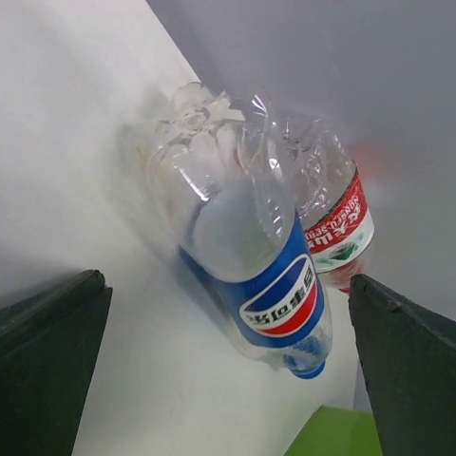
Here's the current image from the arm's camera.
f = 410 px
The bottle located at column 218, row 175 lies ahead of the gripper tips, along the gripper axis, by 4cm.
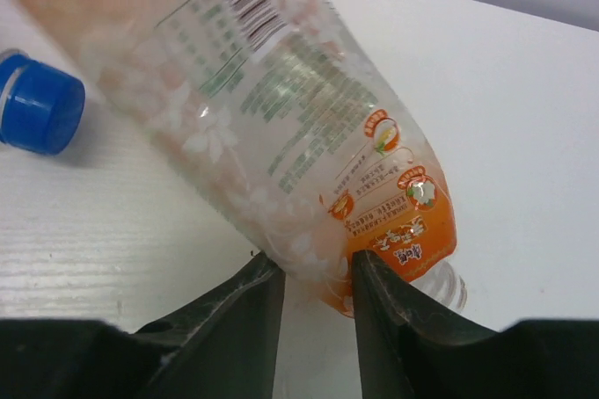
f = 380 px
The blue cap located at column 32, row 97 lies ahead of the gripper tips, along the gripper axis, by 2cm.
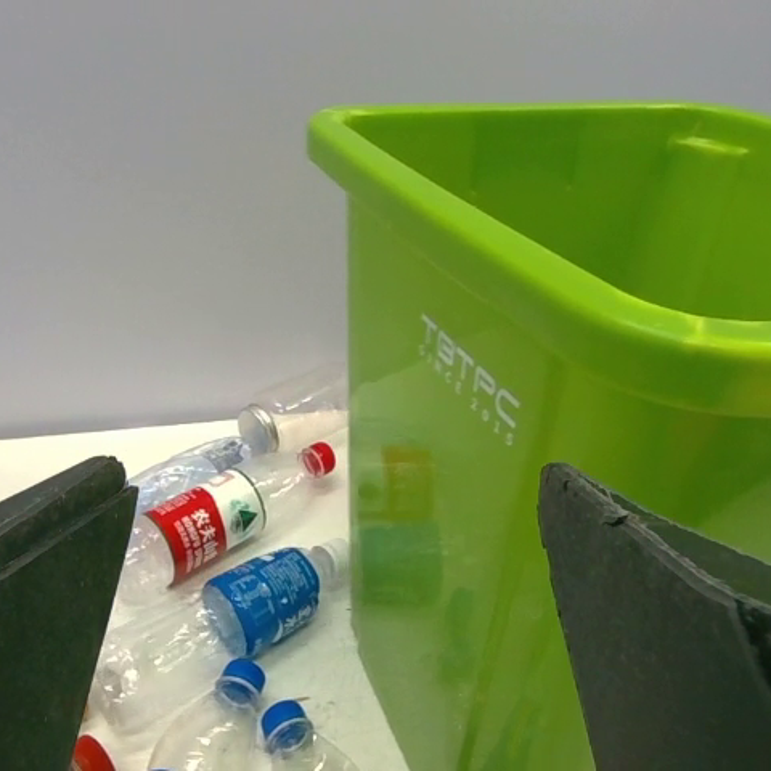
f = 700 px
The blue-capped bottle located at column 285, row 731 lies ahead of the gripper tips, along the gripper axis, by 3cm.
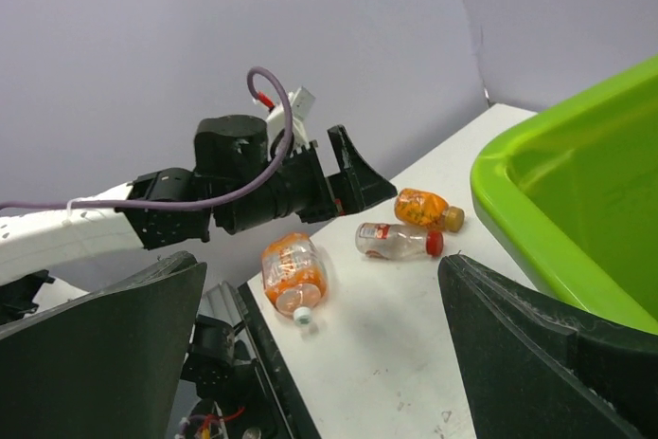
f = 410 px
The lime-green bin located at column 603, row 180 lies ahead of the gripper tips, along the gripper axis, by 8cm.
